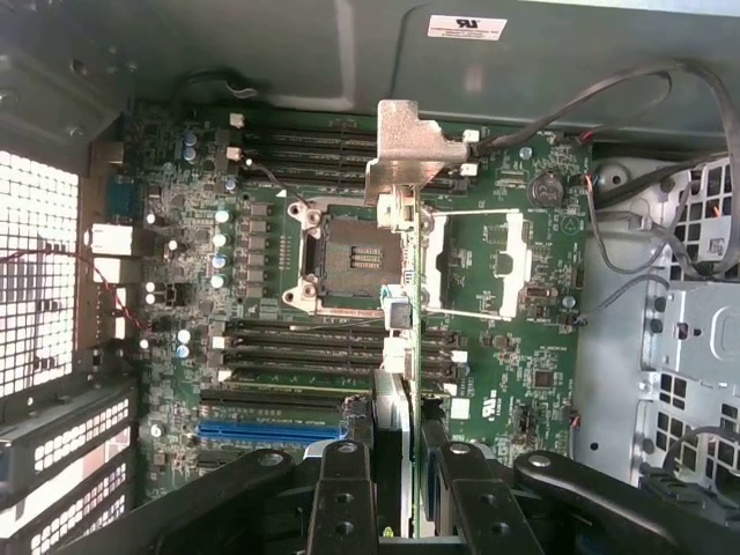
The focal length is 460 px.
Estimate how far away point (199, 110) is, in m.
0.290
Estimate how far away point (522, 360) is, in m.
0.298
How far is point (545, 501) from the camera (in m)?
0.096
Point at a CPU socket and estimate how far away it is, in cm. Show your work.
Location: (357, 254)
Endpoints: (339, 316), (347, 199)
Apparent size = √((347 − 339)² + (316 − 199)²) = 117 px
Physical size ≈ 7.6 cm
Distance from the camera = focal length × physical size ÷ apparent size = 460 × 7.6 ÷ 117 = 29.9 cm
